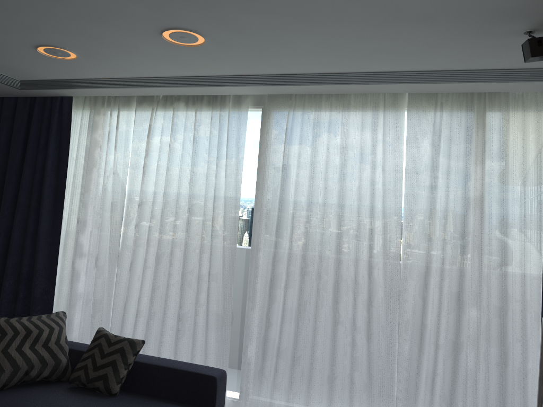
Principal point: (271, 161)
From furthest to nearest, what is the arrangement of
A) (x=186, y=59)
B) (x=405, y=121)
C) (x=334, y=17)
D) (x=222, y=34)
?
(x=405, y=121) → (x=186, y=59) → (x=222, y=34) → (x=334, y=17)

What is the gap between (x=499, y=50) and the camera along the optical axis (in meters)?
2.57

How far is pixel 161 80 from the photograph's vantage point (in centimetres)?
365

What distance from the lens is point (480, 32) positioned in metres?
2.35

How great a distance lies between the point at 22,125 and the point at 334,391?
12.1 ft

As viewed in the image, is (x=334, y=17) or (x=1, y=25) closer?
(x=334, y=17)

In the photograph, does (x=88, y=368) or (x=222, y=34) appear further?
(x=88, y=368)

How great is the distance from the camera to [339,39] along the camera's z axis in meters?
2.58

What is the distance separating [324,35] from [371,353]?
2.24 metres

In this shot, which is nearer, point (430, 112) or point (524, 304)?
point (524, 304)

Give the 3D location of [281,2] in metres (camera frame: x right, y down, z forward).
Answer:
(0.05, -0.75, 2.19)

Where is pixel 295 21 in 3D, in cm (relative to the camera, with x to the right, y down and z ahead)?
(12, -72, 240)

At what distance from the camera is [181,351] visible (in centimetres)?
384

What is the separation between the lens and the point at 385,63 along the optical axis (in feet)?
9.50

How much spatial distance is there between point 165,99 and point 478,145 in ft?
8.70

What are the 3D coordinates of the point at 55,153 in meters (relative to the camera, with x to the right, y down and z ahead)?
(-2.05, -0.08, 4.45)

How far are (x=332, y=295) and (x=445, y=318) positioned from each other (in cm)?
79

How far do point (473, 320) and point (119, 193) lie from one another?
3059 millimetres

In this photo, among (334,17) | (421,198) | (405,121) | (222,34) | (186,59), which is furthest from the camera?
(405,121)

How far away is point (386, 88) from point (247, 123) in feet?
4.09

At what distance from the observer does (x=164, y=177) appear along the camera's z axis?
417cm

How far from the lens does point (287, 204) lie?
12.2ft

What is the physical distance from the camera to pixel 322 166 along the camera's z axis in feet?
12.1
